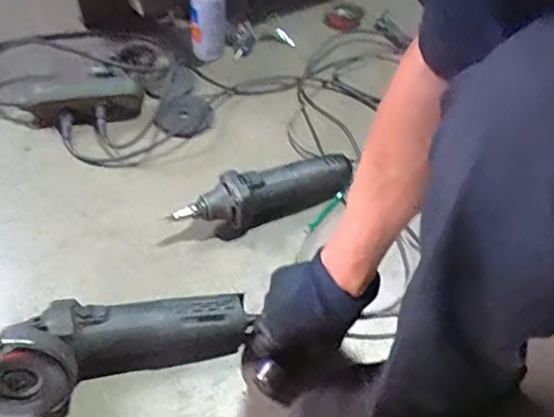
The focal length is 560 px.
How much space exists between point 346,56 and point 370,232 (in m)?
0.597

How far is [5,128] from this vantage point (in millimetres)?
857

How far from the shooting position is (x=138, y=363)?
626mm

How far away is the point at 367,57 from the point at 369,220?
1.981 feet

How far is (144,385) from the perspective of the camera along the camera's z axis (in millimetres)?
623

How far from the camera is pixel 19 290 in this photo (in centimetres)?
68.3

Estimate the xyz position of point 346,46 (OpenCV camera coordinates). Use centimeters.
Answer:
(13.0, -30.4, 105.2)

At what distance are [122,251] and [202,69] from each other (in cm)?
40.4

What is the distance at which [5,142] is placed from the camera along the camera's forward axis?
844 millimetres

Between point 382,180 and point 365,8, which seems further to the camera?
point 365,8

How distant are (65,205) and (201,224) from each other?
0.199 metres

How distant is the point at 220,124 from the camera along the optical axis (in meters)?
0.912

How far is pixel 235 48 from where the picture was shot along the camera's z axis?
103.5 cm

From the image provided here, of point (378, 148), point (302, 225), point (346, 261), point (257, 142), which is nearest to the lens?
point (378, 148)

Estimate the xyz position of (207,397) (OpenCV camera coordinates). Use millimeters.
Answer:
(-77, 209, 625)

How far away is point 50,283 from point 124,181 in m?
0.195

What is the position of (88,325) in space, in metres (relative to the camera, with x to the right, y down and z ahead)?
(-0.202, 0.125, 0.598)

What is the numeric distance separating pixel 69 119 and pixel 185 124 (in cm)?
18.2

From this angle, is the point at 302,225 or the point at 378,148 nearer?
the point at 378,148

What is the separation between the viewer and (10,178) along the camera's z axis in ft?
2.612

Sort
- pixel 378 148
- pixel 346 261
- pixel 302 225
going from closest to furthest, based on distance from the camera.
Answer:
pixel 378 148 < pixel 346 261 < pixel 302 225

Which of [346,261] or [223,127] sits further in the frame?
[223,127]

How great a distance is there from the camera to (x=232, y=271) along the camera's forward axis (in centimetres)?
74.0
